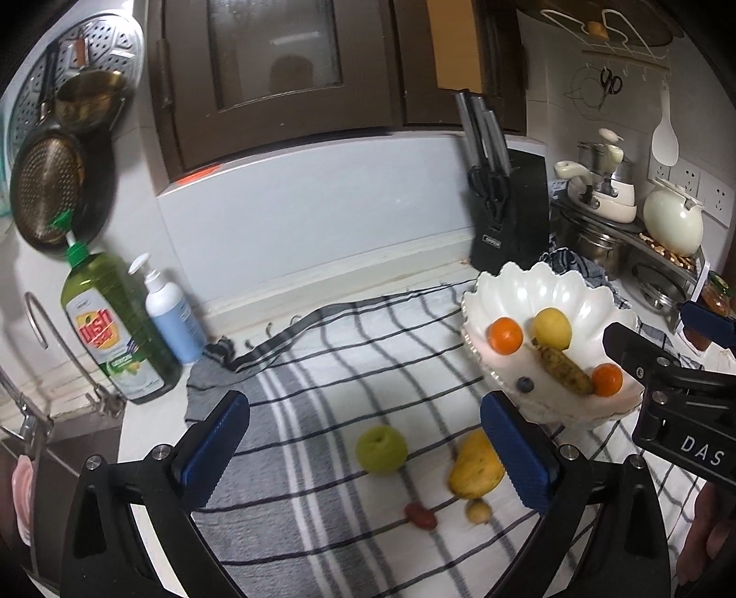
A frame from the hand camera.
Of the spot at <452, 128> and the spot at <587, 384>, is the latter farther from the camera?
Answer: No.
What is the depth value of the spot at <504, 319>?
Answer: Approx. 32.7 centimeters.
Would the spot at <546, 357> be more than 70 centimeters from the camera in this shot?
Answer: No.
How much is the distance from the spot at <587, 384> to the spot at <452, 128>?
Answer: Approx. 50.6 centimeters.
